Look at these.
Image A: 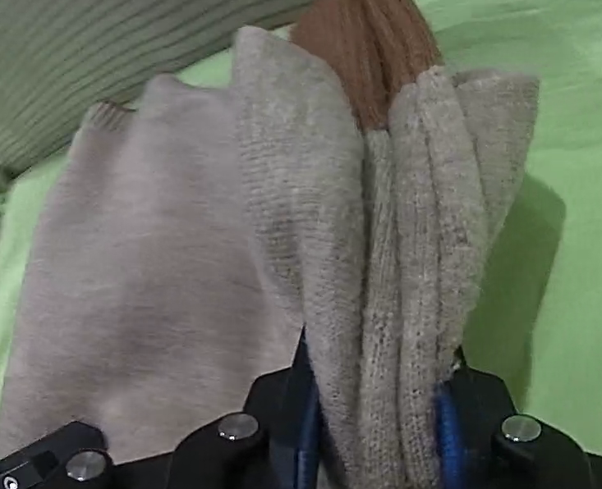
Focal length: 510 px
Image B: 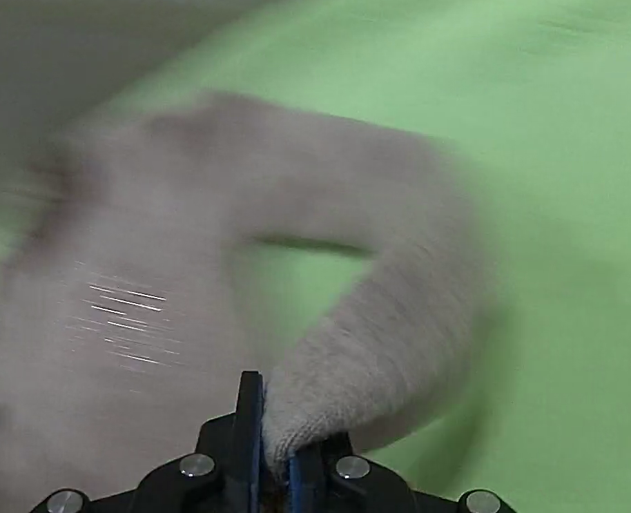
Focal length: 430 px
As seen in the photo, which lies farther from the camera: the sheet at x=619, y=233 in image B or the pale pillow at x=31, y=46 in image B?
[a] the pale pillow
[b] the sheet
a
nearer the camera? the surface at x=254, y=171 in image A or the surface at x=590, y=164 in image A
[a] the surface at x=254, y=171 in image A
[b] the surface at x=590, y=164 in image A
a
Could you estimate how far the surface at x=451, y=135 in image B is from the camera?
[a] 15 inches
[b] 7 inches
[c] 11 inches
c
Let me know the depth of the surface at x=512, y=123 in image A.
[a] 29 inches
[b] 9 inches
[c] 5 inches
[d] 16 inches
c
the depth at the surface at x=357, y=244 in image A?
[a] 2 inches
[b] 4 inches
b
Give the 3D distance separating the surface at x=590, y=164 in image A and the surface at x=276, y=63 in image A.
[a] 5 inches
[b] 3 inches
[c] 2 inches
a
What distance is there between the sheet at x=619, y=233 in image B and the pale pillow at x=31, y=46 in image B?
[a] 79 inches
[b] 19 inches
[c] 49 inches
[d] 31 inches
b
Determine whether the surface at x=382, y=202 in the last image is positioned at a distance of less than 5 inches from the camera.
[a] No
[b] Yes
a
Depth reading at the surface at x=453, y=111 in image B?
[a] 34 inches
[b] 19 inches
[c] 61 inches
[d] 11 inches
d
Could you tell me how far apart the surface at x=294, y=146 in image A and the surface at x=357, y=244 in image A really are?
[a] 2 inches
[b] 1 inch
b
